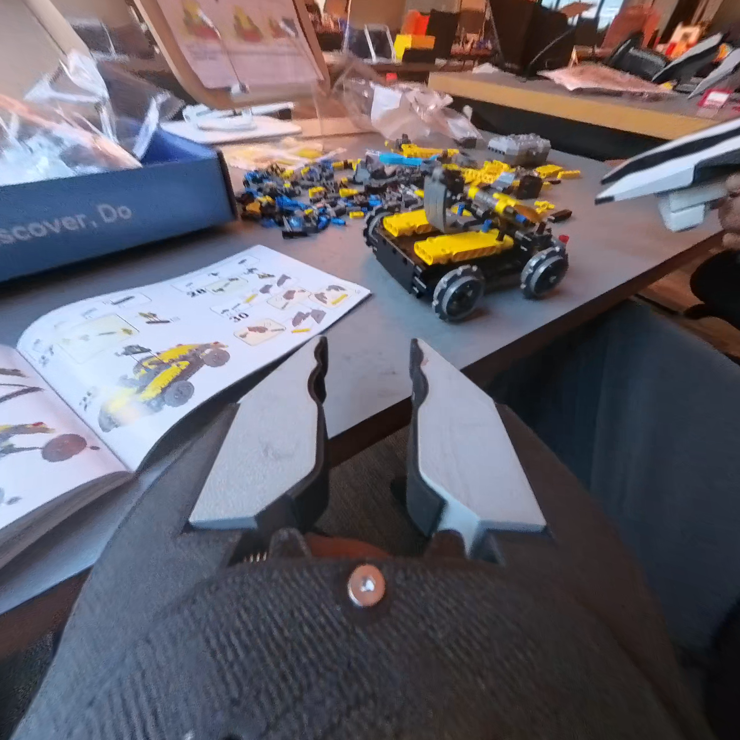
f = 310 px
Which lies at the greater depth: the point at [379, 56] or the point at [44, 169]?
point at [379, 56]
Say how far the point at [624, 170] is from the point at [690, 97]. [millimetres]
549
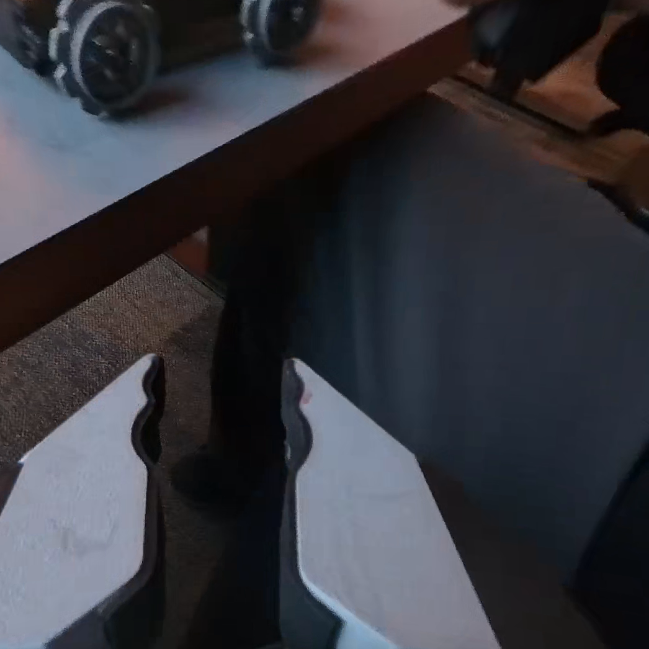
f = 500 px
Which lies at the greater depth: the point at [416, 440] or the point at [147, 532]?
point at [416, 440]
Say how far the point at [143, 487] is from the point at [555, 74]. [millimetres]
2211
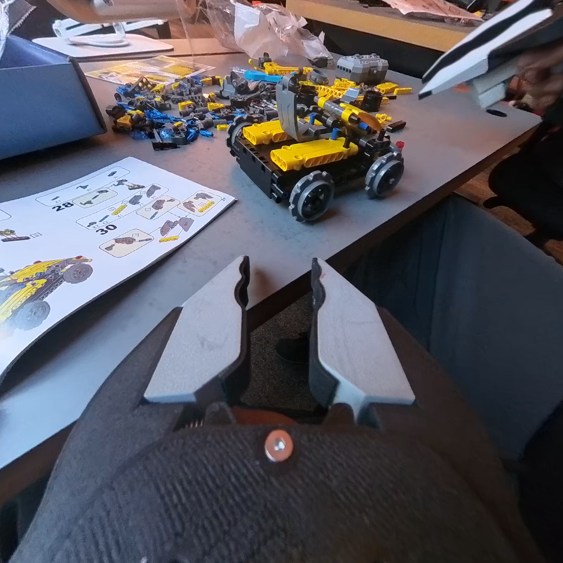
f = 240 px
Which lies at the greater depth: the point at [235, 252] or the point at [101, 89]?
point at [101, 89]
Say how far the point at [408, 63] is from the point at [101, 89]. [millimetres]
660
